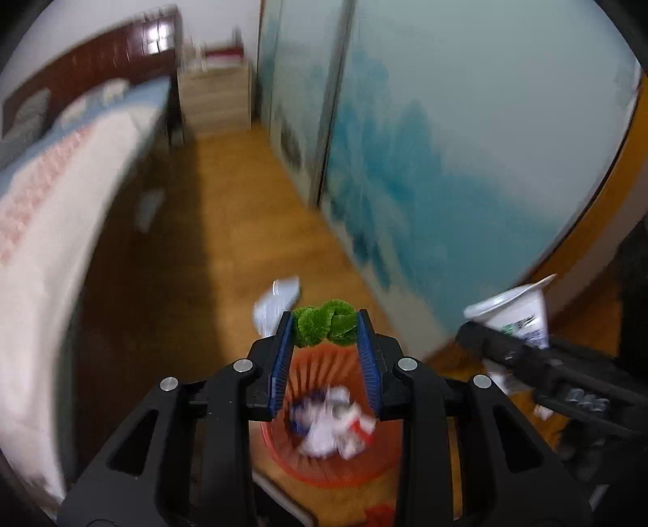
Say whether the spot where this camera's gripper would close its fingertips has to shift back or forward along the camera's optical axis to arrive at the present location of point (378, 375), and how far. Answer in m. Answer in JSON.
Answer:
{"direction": "back", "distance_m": 0.054}

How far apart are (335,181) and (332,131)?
0.180m

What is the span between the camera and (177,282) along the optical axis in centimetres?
74.6

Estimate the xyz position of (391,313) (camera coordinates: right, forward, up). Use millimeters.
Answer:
(208, 750, -164)

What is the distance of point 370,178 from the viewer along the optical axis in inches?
26.72

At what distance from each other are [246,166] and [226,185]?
197 mm

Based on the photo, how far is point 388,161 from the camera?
0.586m

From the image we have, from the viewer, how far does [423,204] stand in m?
0.521

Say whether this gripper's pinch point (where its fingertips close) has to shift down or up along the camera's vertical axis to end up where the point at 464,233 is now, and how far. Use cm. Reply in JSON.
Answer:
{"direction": "up", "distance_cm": 8.8}

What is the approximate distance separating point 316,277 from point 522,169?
69.2cm

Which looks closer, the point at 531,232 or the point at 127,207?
the point at 531,232

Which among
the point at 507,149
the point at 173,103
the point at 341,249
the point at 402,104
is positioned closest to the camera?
the point at 507,149

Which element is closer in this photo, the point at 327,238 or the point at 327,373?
the point at 327,373

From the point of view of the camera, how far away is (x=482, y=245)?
401 mm

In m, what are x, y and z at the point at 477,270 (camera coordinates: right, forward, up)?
(0.300, 0.423, -0.020)

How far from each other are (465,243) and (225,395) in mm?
492

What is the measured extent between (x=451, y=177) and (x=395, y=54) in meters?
0.328

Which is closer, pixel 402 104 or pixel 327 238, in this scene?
pixel 402 104

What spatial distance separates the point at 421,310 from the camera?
0.614m

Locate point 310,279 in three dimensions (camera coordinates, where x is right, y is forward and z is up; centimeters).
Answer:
(-4.8, 84.1, -6.4)

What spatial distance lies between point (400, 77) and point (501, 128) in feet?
0.917

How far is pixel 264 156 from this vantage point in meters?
1.327

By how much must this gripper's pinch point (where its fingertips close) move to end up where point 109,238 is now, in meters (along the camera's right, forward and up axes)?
(-0.366, 0.177, 0.072)

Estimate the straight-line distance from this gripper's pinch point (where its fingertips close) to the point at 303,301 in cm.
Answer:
66.1

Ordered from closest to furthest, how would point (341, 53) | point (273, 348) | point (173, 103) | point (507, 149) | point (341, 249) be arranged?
point (273, 348), point (507, 149), point (341, 53), point (341, 249), point (173, 103)

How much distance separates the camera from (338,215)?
0.921 metres

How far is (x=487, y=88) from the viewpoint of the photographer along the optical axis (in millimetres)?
275
